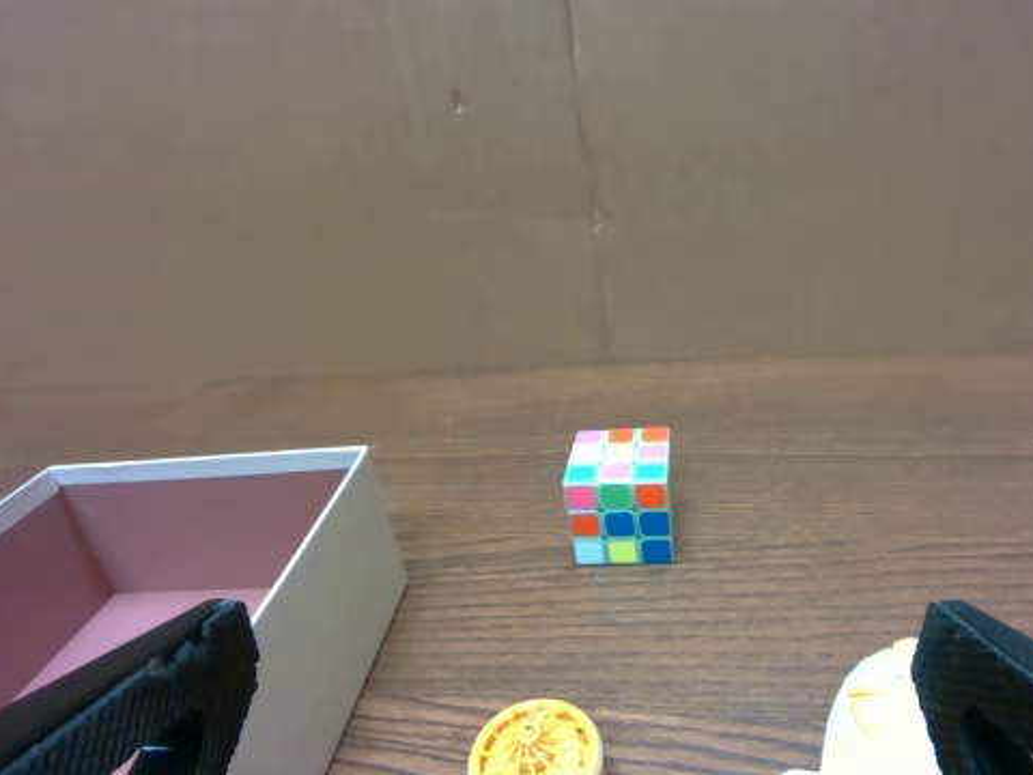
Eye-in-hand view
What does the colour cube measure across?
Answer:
5.6 centimeters.
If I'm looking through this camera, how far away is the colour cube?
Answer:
36.7 centimeters.
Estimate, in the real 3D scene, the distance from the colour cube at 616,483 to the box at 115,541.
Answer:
29.1 centimeters.
